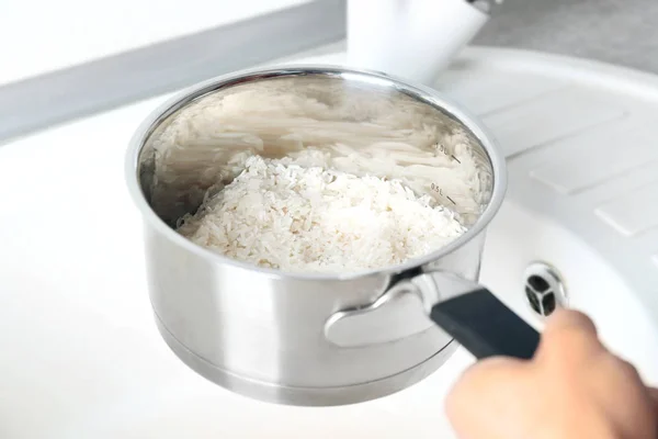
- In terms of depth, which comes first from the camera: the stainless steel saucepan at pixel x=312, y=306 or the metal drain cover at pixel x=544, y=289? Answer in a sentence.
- From the camera's viewpoint, the closer of the stainless steel saucepan at pixel x=312, y=306 and the metal drain cover at pixel x=544, y=289 is the stainless steel saucepan.
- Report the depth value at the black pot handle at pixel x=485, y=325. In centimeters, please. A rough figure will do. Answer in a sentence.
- In this image, the depth of the black pot handle at pixel x=485, y=325 is roughly 45 cm.
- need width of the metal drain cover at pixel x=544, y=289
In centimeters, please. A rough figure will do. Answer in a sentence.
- The span of the metal drain cover at pixel x=544, y=289 from edge to edge is 3 cm.
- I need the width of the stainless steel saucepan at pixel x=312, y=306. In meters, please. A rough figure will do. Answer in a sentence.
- The span of the stainless steel saucepan at pixel x=312, y=306 from edge to edge is 0.15 m.
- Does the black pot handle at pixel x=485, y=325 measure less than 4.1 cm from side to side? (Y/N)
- Y.
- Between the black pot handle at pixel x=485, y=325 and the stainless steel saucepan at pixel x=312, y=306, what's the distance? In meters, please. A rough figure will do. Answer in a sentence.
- As the crow flies, the black pot handle at pixel x=485, y=325 to the stainless steel saucepan at pixel x=312, y=306 is 0.08 m.
